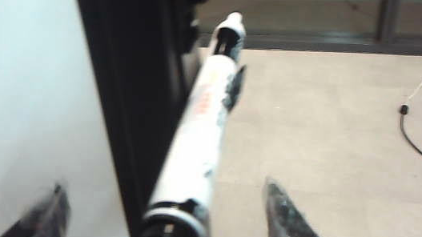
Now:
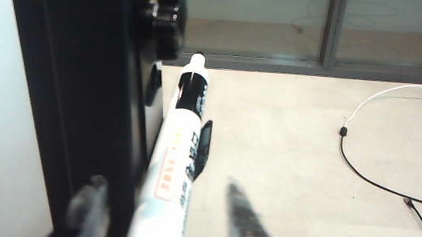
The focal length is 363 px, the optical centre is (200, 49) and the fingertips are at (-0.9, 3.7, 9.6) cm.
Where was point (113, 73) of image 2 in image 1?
[150, 16]
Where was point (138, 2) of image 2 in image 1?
out of view
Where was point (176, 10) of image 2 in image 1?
out of view
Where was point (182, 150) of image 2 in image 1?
[219, 86]
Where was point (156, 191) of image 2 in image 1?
[194, 115]
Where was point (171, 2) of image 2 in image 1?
out of view
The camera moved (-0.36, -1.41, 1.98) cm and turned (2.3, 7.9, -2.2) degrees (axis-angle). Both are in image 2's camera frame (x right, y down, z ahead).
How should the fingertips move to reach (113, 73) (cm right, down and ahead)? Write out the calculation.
In image 1: (150, 16)
Lens distortion: small
With the camera's turn undone = (150, 16) rotated by (-2.3, -7.9, 2.2) degrees = (99, 27)
Parallax in y = 27 - 73 = -46 px
Pixels from centre = 27 - 49 = -22 px
Depth = (focal length * move down - pixels from centre * move ahead) / parallax = (363 * (-1.41) - (-22) * 1.98) / (-46) = (-511.83 - (-43.56)) / (-46) = -468.27 / (-46) = 10.2 cm
Right of the camera = (x - centre x) * depth / focal length = (113 - 200) * 10.2 / 363 = -2.4 cm
Down from the camera = (y - centre y) * depth / focal length = (73 - 49) * 10.2 / 363 = 0.7 cm
Offset = (right, down, depth) - fingertips = (-2.4, 0.7, 10.2) - (-0.9, 3.7, 9.6) = (-1.5, -3.0, 0.6) cm
Would the fingertips close on that exact spot? no
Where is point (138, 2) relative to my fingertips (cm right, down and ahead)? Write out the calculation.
In image 1: out of view, so can't triangulate
Depth by eye ≈ 9.5 cm
Right of the camera = (x - centre x) * depth / focal length = (138 - 200) * 9.5 / 363 = -1.6 cm
Down from the camera = (y - centre y) * depth / focal length = (2 - 49) * 9.5 / 363 = -1.2 cm
Offset = (right, down, depth) - fingertips = (-1.6, -1.2, 9.5) - (-0.9, 3.7, 9.6) = (-0.7, -4.9, -0.1) cm
Would the fingertips close on that exact spot? no
